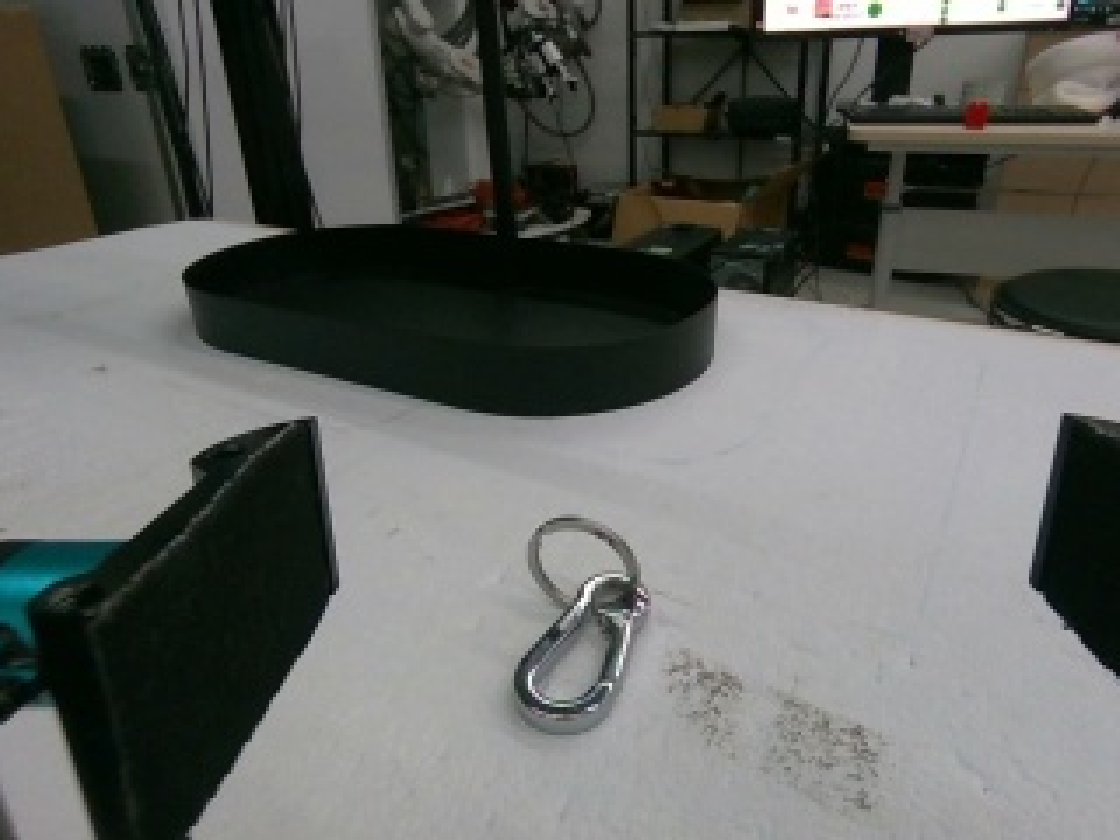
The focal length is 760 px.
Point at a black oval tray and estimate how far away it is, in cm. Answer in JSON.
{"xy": [533, 327], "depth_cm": 40.1}
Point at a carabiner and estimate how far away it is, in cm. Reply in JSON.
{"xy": [610, 603], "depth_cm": 19.3}
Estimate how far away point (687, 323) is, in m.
0.314
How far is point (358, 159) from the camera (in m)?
2.047
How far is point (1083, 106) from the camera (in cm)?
143.9
